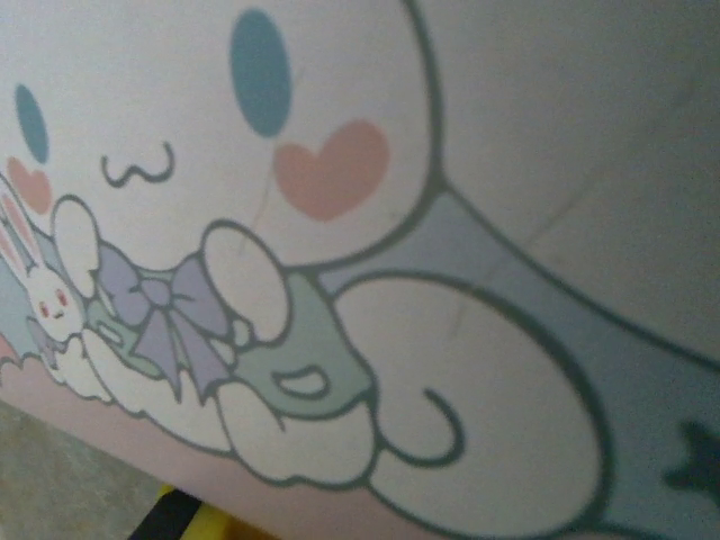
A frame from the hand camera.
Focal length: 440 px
The camera's distance to the spot at pixel (129,467) comes out to 238 millimeters.
The depth of the spot at pixel (56,507) is 329 millimeters.
In this photo, of the spot at pixel (61,477) and the spot at pixel (137,503), the one closer to the camera is the spot at pixel (137,503).
The image puts the spot at pixel (135,523) at a depth of 259 millimeters.
The camera sees the spot at pixel (17,416) at a depth of 315 millimeters.
The segment joining the spot at pixel (17,416) and the spot at pixel (129,467) has a length of 145 millimeters.
